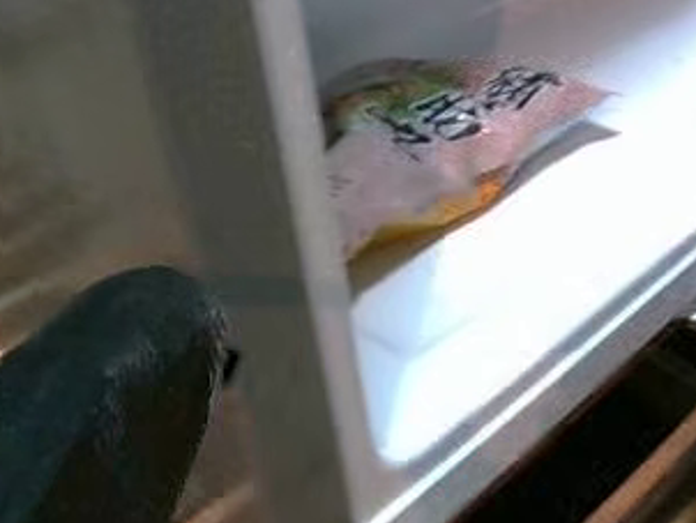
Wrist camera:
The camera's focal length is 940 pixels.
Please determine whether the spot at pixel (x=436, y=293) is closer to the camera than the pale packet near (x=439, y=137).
Yep
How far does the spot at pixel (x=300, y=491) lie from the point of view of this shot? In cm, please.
About 21.9 cm
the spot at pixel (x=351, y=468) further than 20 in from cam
Nope
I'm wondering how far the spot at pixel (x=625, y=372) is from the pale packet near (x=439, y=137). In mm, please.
About 118 mm
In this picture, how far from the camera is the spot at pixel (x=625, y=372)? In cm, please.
About 31.7 cm
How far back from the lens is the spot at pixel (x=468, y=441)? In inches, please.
About 10.7 in
